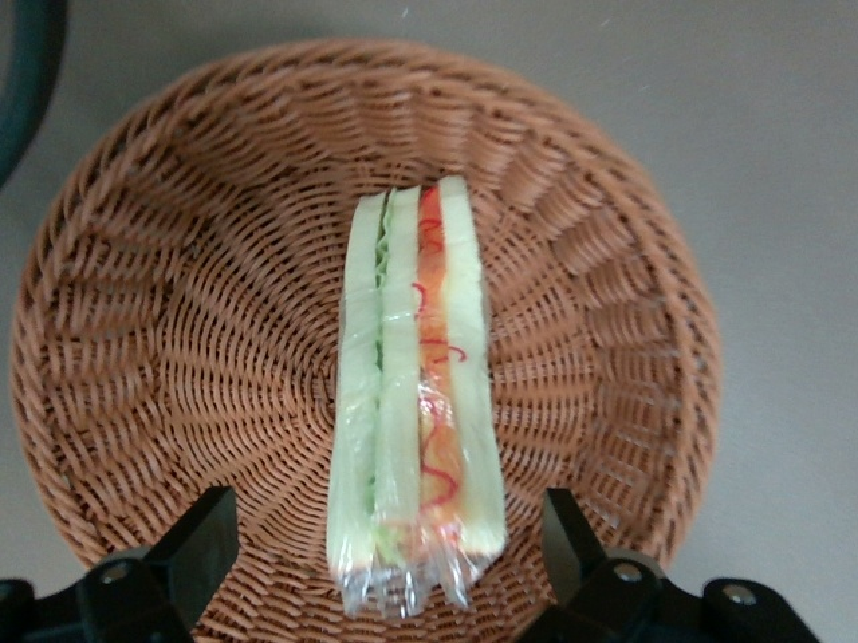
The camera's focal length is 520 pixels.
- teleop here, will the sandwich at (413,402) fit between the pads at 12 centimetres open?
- Yes.
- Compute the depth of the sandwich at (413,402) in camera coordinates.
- About 15.4 centimetres from the camera.
